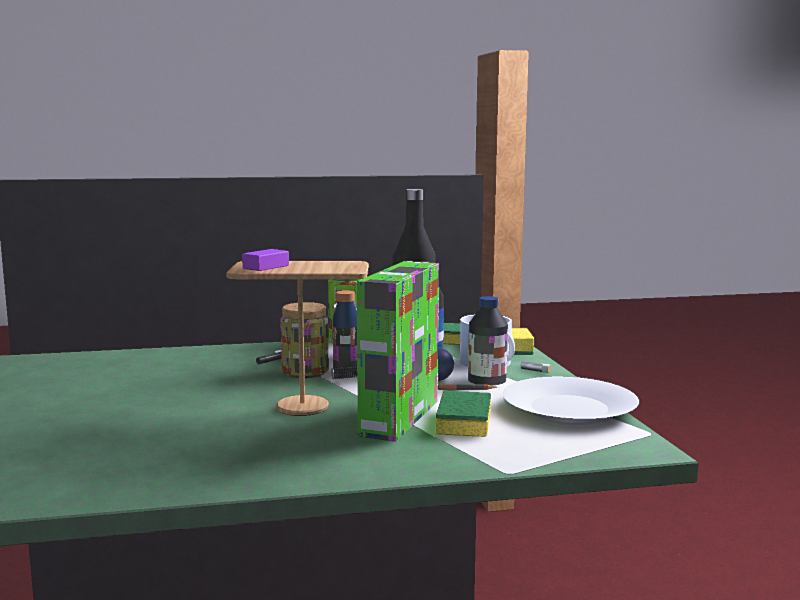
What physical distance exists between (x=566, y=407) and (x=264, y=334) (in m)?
0.837

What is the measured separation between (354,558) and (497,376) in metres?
0.871

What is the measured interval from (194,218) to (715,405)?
301.9 centimetres

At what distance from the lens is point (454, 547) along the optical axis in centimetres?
210.3

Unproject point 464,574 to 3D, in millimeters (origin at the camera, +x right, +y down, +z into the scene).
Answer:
(159, 678, 2124)

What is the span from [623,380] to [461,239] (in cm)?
274.3

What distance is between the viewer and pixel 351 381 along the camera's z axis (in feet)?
4.614

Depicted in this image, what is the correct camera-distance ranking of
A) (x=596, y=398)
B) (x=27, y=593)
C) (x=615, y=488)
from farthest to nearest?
1. (x=27, y=593)
2. (x=596, y=398)
3. (x=615, y=488)

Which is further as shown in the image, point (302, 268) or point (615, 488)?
point (302, 268)

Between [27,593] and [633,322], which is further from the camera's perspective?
[633,322]

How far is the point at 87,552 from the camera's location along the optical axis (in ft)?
6.279

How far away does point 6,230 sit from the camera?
1.745 metres

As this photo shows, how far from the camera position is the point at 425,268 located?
121.5 cm

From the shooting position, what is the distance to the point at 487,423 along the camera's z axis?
1.157 meters

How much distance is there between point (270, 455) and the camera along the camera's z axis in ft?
3.600

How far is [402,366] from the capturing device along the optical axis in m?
1.143

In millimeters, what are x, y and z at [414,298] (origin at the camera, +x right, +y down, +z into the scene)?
(20, -2, 1168)
